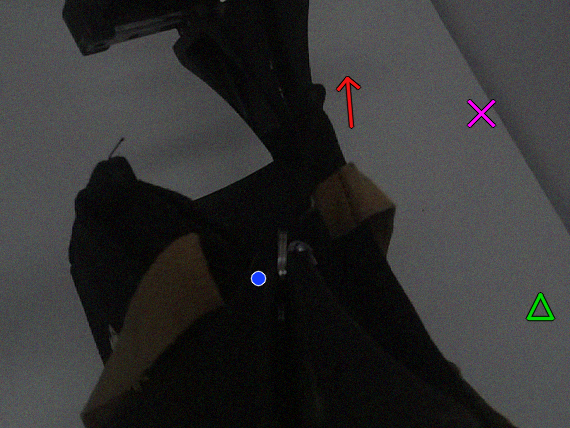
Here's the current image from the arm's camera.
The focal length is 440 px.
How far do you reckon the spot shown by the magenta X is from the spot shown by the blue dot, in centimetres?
43.8 centimeters
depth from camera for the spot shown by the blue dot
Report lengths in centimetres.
10.1 centimeters
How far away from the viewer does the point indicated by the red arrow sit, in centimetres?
42.7 centimeters
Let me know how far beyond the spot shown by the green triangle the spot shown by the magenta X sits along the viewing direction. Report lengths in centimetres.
6.3 centimeters
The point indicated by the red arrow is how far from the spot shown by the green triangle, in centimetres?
27.8 centimeters
